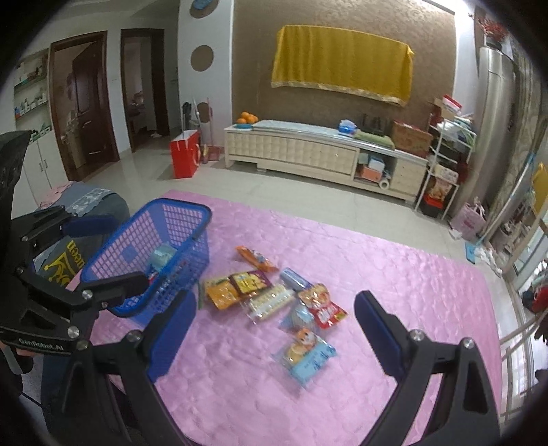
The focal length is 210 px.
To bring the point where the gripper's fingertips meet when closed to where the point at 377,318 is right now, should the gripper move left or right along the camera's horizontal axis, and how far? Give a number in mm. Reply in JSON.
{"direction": "right", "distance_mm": 45}

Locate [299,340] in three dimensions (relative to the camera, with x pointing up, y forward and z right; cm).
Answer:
(-16.9, 29.4, 3.6)

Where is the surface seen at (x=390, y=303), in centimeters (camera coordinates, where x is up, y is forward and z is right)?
(-15.1, 38.0, 24.6)

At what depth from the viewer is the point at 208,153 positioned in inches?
79.46

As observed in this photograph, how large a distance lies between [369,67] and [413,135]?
2.124 ft

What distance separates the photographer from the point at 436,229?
4.221 feet

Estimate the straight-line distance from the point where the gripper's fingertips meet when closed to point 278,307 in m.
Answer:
0.262

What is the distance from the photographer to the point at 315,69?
1.303 metres

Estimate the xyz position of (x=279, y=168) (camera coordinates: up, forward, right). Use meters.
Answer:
(0.533, 1.714, 0.035)

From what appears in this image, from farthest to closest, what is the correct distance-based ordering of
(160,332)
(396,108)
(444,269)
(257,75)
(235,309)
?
(257,75) > (396,108) > (444,269) > (235,309) > (160,332)

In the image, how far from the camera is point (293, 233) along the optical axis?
21.51 inches

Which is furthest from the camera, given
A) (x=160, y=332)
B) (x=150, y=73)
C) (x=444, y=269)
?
(x=150, y=73)

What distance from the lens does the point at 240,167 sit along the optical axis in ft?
6.094

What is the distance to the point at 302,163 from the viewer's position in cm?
163.1

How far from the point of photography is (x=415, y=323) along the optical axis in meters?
0.335

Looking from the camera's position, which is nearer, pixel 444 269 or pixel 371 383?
pixel 371 383

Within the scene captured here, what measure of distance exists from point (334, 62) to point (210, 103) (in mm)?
1281

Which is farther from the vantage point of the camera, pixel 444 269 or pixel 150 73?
pixel 150 73

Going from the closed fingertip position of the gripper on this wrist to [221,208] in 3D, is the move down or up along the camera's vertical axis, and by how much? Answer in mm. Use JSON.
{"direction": "up", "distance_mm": 109}

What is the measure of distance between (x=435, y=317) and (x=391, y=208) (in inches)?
51.09

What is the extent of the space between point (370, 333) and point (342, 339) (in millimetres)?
291

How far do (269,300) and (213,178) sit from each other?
1538mm

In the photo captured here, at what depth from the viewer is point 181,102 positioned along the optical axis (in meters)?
1.817

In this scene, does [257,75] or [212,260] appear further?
[257,75]

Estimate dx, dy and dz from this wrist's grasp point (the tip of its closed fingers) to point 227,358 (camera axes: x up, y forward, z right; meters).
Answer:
(-0.171, 0.166, -0.081)

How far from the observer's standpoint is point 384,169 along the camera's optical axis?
4.847 feet

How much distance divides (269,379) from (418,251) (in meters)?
0.499
